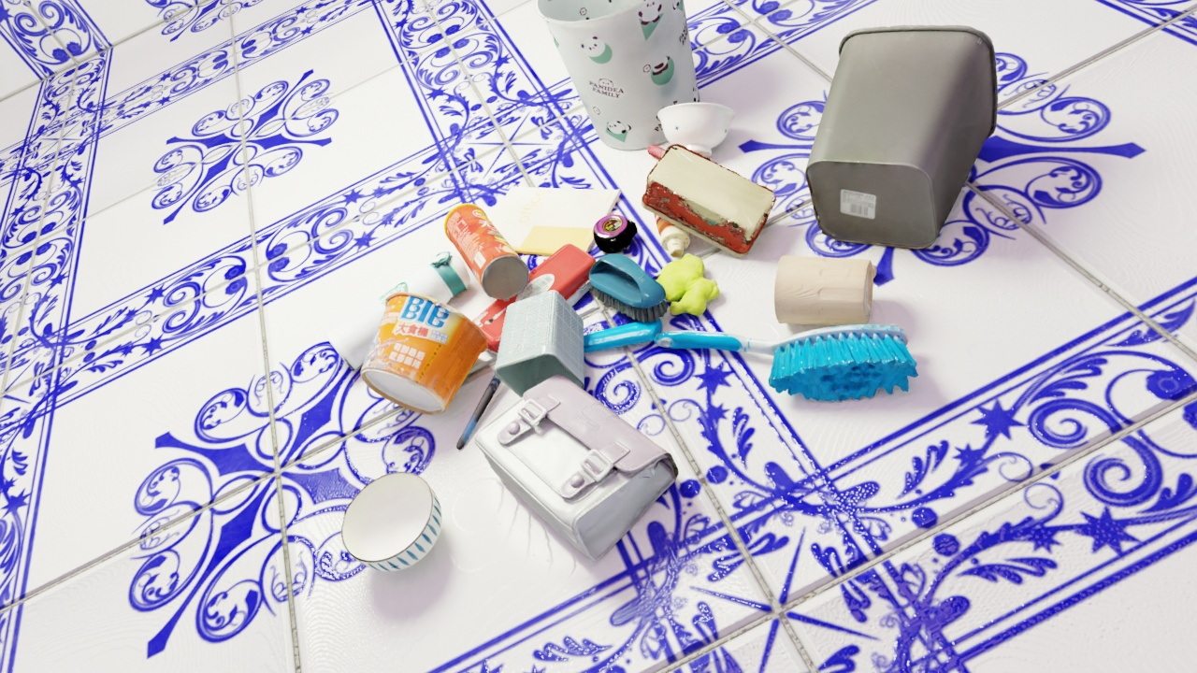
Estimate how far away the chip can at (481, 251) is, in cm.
125.6
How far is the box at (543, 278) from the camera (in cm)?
121.5
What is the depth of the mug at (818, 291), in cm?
104.8
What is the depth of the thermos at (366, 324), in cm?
127.0
